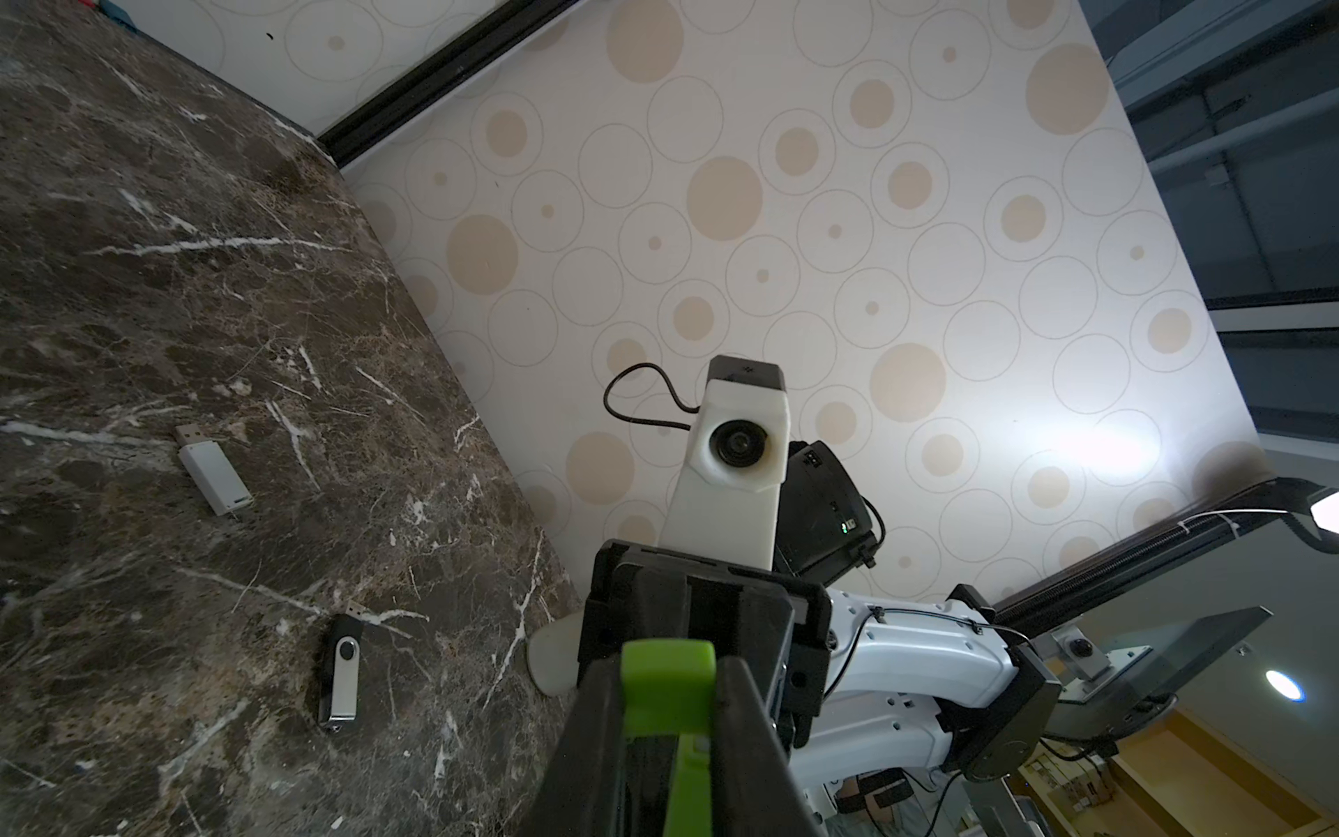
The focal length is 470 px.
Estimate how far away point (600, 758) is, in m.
0.069
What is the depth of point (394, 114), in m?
0.637
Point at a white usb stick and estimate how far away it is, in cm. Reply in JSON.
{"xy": [206, 463], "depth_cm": 27.3}
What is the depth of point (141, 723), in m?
0.204
